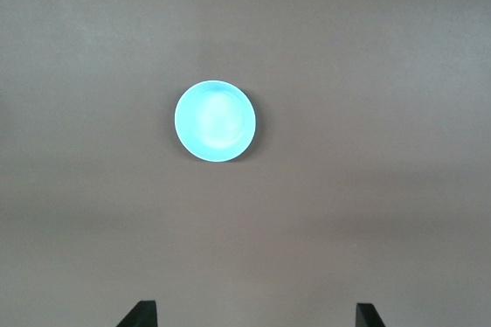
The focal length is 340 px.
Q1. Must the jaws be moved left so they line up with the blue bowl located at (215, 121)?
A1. Yes

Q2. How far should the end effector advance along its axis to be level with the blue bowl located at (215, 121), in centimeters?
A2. 39.8

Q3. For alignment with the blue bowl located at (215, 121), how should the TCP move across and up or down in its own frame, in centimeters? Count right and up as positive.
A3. -9.2, 12.2

